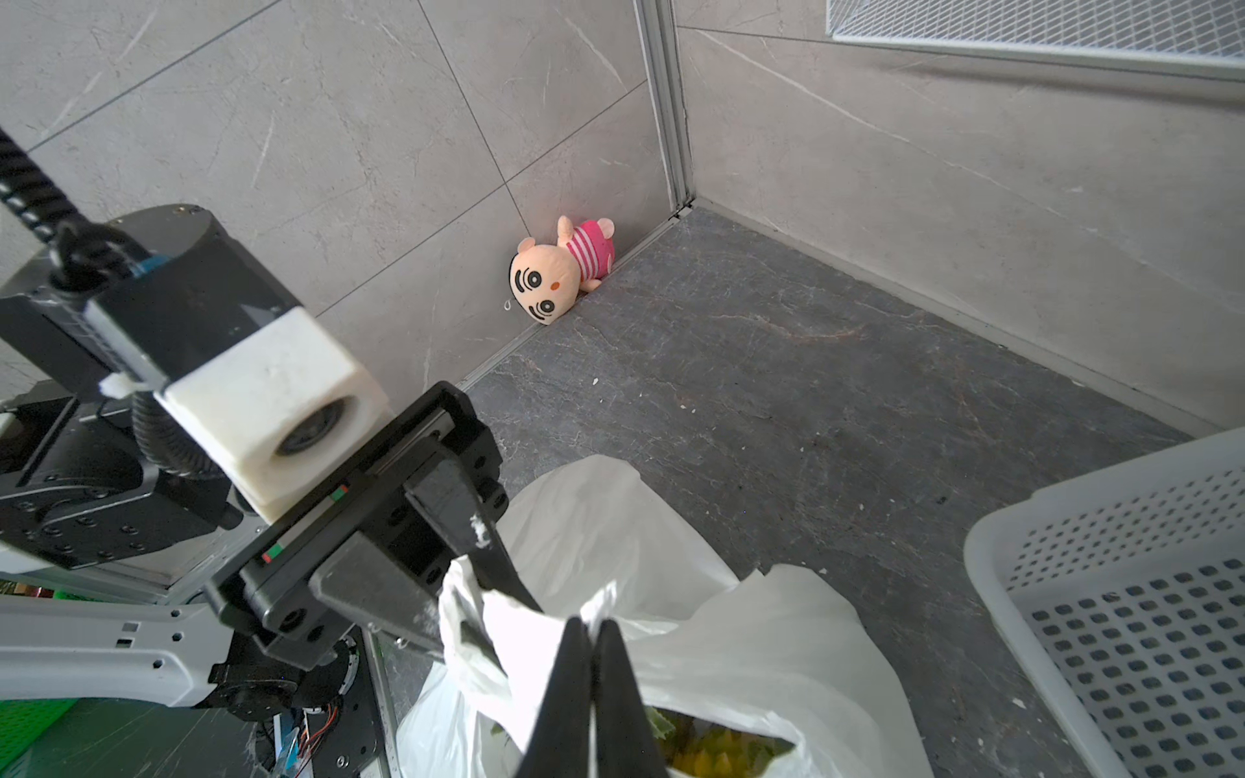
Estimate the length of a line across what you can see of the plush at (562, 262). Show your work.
Physical span ≈ 18.7 cm
Endpoints: (516, 298), (612, 223)
Span in the image = √((612 - 516)² + (298 - 223)²) = 122 px
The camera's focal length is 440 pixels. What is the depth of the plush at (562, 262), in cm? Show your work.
Distance = focal length × physical span / span in the image = 440 × 18.7 / 122 = 67.4 cm
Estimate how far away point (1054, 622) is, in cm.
31.8
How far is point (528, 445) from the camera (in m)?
0.577
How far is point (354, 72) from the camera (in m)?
0.475
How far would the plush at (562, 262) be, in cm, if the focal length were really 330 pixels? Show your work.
Distance = focal length × physical span / span in the image = 330 × 18.7 / 122 = 50.6 cm
